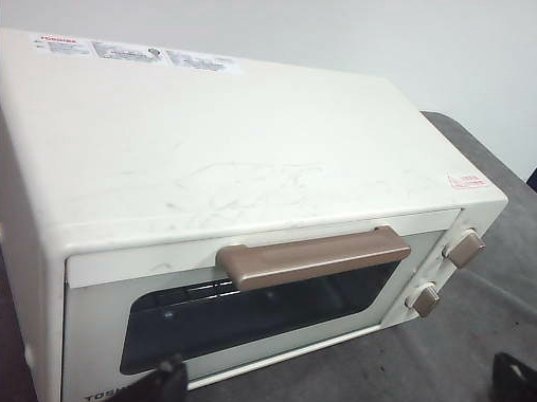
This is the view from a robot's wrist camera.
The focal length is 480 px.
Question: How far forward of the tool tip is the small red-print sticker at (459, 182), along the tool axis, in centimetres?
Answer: 29.3

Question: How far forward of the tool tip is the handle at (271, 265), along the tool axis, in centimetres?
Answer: 14.6

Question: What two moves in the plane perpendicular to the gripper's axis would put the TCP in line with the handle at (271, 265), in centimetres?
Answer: left by 4.0, down by 2.9

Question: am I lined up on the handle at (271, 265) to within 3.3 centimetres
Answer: No.

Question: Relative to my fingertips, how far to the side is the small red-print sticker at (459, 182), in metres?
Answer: right by 0.097

